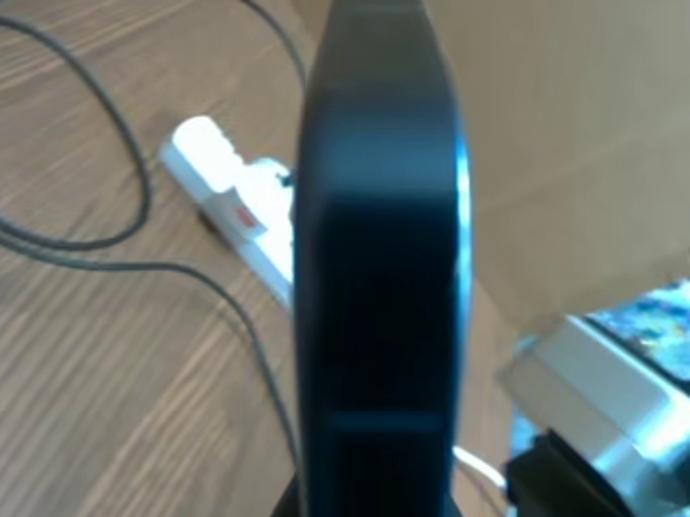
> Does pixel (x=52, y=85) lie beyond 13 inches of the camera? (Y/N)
Y
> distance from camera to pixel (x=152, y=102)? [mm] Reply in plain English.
Looking through the camera, pixel (x=152, y=102) is about 581 millimetres away.
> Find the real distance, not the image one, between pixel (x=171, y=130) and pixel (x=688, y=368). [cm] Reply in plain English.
The direct distance between pixel (x=171, y=130) and pixel (x=688, y=368) works out to 84.7 centimetres.
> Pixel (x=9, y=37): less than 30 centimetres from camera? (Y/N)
N
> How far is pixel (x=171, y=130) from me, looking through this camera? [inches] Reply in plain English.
In this image, the depth of pixel (x=171, y=130) is roughly 23.1 inches.
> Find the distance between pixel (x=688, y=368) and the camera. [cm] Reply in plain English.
Pixel (x=688, y=368) is at a depth of 103.9 centimetres.
